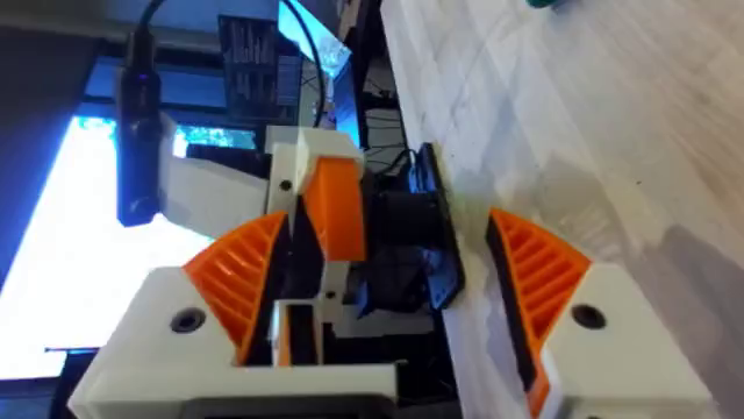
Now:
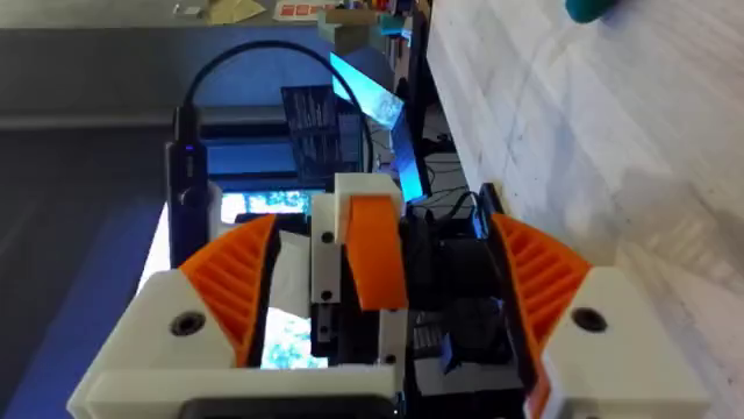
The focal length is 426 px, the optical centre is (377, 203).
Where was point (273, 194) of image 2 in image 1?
[194, 130]
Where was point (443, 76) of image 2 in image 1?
[396, 32]
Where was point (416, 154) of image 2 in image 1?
[358, 107]
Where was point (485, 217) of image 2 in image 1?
[421, 175]
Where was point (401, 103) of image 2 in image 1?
[348, 53]
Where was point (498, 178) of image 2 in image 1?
[437, 139]
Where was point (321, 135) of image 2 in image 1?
[258, 73]
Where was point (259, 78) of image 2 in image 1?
[192, 0]
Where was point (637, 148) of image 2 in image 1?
[563, 127]
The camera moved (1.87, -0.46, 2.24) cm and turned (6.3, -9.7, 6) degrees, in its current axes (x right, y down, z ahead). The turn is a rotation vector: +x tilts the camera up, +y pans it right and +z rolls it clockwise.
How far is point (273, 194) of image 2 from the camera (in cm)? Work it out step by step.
Match in image 1: (194, 130)
Lens distortion: small
Corrected for the turn = (194, 130) rotated by (-6.3, 9.7, -6) degrees = (272, 195)
Disparity in x = 272 - 273 = -1 px, too small to triangulate
Estimated depth ≈ 423.0 cm
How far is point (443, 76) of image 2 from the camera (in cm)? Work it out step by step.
Match in image 1: (396, 32)
Lens distortion: small
Corrected for the turn = (396, 32) rotated by (-6.3, 9.7, -6) degrees = (452, 77)
Disparity in x = 452 - 443 = 9 px, too small to triangulate
Estimated depth ≈ 73.4 cm
